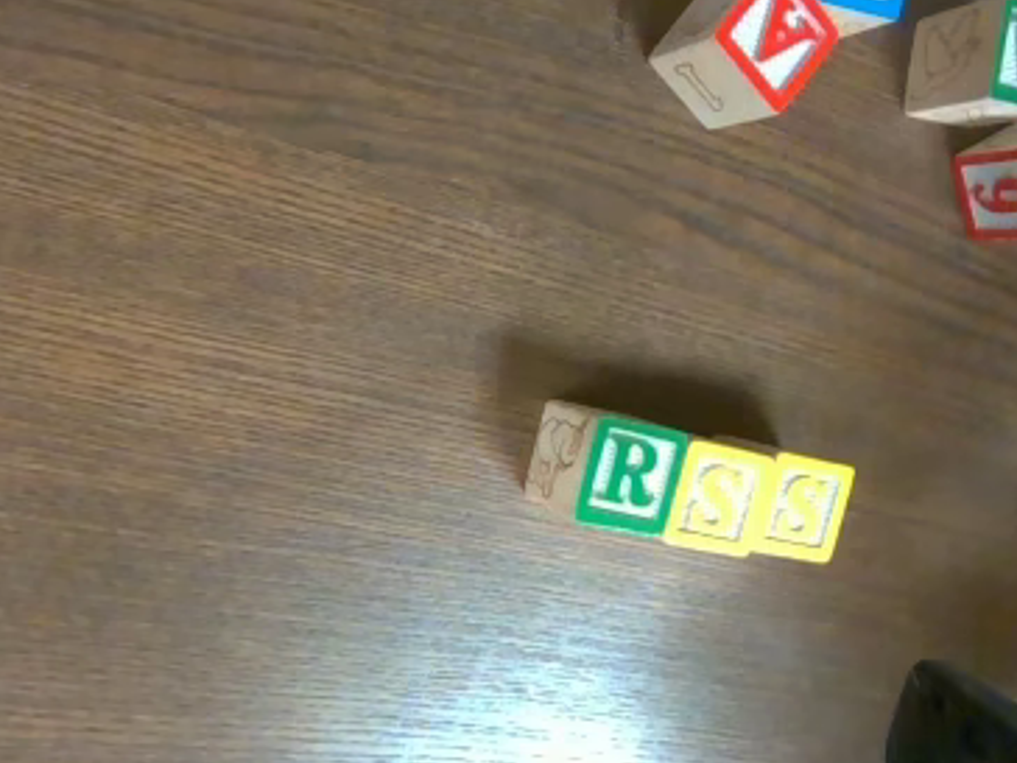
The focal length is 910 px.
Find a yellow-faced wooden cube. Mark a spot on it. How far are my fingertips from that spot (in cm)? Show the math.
Where the fingertips would meet: pixel (377, 737), depth ≈ 9.5 cm
Yellow-faced wooden cube: pixel (716, 507), depth ≈ 25.9 cm
Forward = object depth - fingertip depth = 25.9 - 9.5 = 16.4 cm
Right of the fingertips ≈ 9.5 cm
Down from the fingertips ≈ -0.8 cm
Straight-line distance = √(forward² + right² + down²) = √(16.4² + 9.5² + (-0.8)²) = 19.0 cm
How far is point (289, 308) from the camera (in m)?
0.25
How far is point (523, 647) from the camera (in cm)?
28.3
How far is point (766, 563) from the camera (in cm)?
30.6
